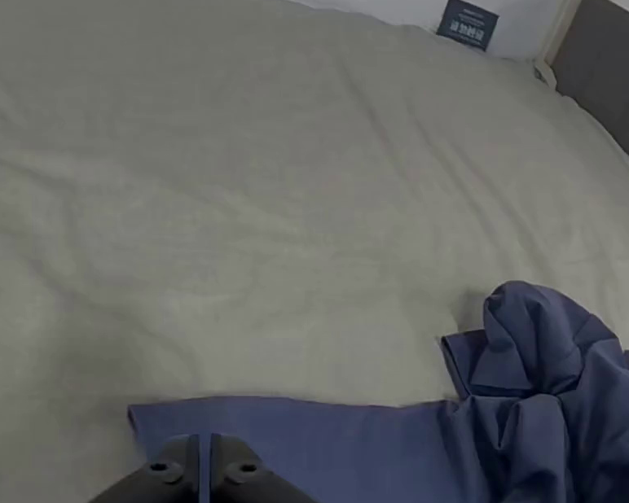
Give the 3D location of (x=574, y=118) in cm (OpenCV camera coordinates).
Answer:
(61.2, -29.0, 95.9)

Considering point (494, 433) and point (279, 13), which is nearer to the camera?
point (494, 433)

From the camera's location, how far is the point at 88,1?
58.2cm

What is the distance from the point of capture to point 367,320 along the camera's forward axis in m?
0.319

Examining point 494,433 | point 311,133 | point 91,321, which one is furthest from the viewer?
point 311,133

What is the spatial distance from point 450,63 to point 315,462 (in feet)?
2.896

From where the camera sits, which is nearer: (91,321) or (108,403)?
(108,403)

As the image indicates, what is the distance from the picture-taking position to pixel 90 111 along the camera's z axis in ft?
1.210

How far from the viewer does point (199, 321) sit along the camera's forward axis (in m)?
0.266

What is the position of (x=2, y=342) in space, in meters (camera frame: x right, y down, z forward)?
(-0.163, 0.051, 0.205)

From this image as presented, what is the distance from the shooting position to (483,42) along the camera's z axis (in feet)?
3.894

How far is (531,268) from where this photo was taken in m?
0.443

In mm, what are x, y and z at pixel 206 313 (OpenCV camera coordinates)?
(-64, 38, 272)

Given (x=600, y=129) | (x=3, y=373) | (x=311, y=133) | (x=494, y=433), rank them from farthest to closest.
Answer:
(x=600, y=129), (x=311, y=133), (x=494, y=433), (x=3, y=373)

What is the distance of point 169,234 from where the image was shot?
30.4 centimetres

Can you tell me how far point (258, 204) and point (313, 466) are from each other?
8.00 inches

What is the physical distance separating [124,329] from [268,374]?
8.7 cm

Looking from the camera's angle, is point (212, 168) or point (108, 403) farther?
point (212, 168)

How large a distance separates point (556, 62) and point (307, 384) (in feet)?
4.202

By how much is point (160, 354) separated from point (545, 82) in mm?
1290

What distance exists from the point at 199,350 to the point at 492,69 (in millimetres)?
1019

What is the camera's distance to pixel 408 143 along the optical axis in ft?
1.752

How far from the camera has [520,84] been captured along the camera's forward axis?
101.1 centimetres
